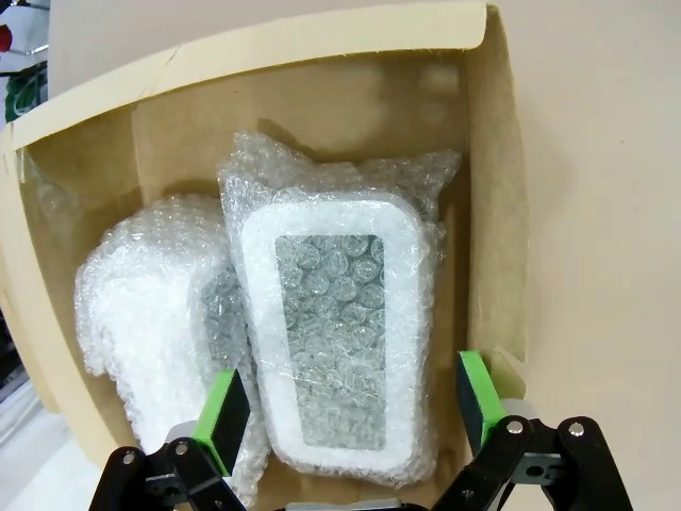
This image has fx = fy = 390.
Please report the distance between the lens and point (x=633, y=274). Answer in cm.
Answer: 17.2 centimeters
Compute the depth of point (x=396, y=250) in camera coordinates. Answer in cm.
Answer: 13.3 centimeters
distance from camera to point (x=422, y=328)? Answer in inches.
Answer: 5.6 inches
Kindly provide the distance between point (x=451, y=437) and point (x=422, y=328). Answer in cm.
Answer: 11.4 centimeters
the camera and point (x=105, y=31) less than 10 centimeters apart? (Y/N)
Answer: N
